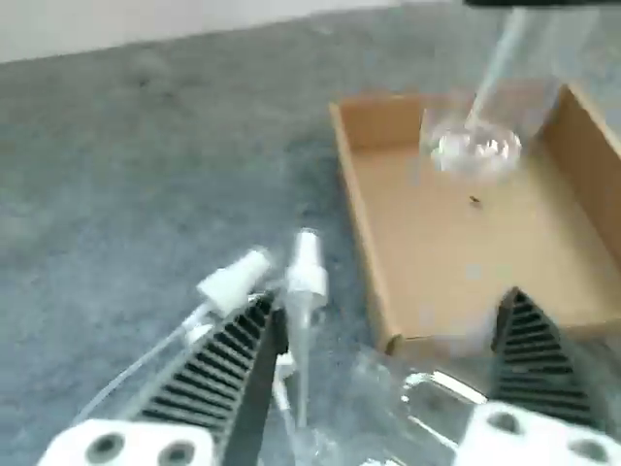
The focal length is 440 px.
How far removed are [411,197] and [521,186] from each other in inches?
2.76

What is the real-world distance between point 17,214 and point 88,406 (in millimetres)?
139

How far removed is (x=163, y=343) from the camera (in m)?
0.228

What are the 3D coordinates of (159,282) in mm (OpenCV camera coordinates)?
(-84, 29, 247)

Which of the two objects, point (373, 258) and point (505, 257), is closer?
point (373, 258)

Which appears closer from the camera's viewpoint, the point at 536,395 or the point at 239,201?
the point at 536,395

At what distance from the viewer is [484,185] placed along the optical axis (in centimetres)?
28.0

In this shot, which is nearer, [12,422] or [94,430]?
[94,430]

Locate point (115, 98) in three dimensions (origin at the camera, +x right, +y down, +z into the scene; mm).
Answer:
(-147, -101, 336)

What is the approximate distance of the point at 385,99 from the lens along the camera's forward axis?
272 millimetres

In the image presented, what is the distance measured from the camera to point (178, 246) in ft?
0.855

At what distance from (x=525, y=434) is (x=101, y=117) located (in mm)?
335

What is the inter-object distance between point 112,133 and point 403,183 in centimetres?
20.8

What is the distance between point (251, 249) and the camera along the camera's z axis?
0.258 meters

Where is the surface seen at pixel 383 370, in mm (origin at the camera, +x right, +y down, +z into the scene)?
(37, 69, 218)

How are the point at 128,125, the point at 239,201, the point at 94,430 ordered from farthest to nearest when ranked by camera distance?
the point at 128,125 > the point at 239,201 > the point at 94,430

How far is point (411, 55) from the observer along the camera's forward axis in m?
0.357

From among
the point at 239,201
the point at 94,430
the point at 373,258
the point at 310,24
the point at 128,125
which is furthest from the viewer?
the point at 310,24

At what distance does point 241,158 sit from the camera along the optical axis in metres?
0.299

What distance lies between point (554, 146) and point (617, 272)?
90 mm

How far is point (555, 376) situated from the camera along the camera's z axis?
84 millimetres

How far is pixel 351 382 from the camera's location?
216mm

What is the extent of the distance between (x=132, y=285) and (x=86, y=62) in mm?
221
